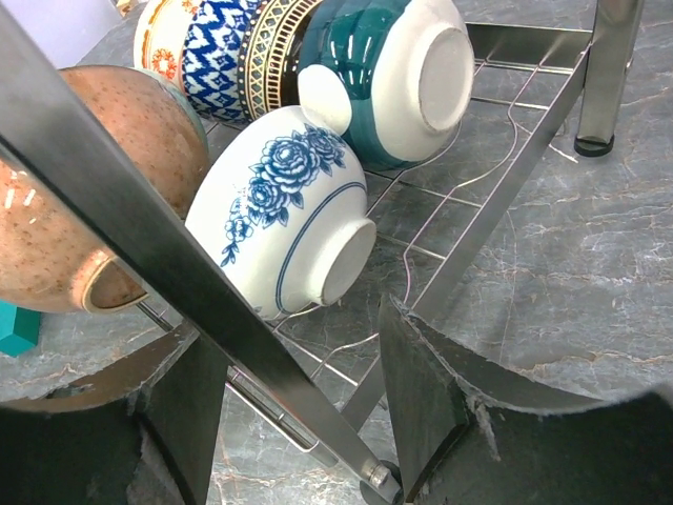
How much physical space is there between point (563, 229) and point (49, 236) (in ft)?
0.914

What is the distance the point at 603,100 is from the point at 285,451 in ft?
0.936

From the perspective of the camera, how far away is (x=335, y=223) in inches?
8.06

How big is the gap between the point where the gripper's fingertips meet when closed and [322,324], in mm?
155

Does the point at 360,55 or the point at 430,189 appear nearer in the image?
the point at 360,55

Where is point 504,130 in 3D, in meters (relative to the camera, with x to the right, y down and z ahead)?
(0.127, -0.092, 0.352)

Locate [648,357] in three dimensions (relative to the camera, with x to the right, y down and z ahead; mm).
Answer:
(155, 52, 235)

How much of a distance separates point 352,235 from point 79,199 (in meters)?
0.161

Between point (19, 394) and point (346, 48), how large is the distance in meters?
0.355

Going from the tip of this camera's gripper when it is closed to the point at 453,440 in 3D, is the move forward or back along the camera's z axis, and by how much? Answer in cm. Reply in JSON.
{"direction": "back", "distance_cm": 7.5}

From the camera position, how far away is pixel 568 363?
0.244 metres

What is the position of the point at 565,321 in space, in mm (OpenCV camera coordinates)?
(125, 38, 256)

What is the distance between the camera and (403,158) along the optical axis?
10.55 inches

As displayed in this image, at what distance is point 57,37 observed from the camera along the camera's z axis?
2.478 ft

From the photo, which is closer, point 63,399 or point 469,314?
point 63,399

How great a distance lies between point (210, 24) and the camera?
0.311 metres

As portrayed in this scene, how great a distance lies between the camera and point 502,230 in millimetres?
302

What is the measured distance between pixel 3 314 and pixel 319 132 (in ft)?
1.098

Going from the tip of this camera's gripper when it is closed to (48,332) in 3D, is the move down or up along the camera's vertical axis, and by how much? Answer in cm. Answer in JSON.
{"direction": "down", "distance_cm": 5.2}

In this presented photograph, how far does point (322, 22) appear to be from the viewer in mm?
246

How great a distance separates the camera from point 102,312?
205mm

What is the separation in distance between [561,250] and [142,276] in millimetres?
273

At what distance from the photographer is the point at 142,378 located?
7.9 centimetres

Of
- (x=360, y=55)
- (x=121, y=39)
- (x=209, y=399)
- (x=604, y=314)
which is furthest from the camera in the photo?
(x=121, y=39)

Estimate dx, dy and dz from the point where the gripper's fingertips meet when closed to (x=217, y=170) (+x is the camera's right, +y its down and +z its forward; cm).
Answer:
(-3.9, -5.1, 3.9)

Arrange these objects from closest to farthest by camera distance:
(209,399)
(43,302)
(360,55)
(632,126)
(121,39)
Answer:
(209,399) → (43,302) → (360,55) → (632,126) → (121,39)

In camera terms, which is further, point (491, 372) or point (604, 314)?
point (604, 314)
